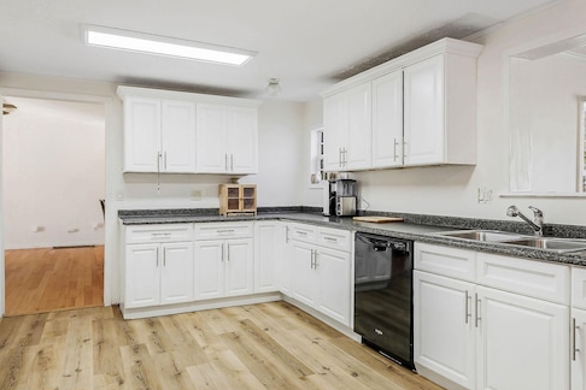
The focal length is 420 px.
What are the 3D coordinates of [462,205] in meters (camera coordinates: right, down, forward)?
(1.27, 0.08, 3.13)

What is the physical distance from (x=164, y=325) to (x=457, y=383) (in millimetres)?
2444

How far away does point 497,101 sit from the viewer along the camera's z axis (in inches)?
113

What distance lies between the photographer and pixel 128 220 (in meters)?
3.84

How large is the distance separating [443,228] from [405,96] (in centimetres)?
104

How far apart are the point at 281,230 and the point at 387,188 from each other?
3.85 feet

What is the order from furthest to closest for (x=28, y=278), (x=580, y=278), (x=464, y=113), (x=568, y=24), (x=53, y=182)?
(x=53, y=182), (x=28, y=278), (x=464, y=113), (x=568, y=24), (x=580, y=278)

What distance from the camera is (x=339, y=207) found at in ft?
13.8

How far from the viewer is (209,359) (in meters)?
2.92

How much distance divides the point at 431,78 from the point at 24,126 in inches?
305

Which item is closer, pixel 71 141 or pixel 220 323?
pixel 220 323

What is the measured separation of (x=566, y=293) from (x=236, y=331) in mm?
2460

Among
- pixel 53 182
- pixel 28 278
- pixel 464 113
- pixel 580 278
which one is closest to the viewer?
pixel 580 278

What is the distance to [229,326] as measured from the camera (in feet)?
11.9

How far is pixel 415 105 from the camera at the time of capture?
3.10m

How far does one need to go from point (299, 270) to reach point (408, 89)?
192 cm

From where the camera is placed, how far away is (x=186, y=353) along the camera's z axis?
303 cm

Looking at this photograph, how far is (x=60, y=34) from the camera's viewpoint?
2959mm

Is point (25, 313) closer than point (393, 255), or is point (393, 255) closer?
point (393, 255)

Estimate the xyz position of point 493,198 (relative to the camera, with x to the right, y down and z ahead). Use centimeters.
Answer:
(139, 2, 290)

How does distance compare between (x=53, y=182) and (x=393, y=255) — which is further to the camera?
(x=53, y=182)

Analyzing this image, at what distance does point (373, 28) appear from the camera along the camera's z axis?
291 centimetres

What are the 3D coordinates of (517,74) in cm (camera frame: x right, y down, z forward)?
(152, -82, 284)
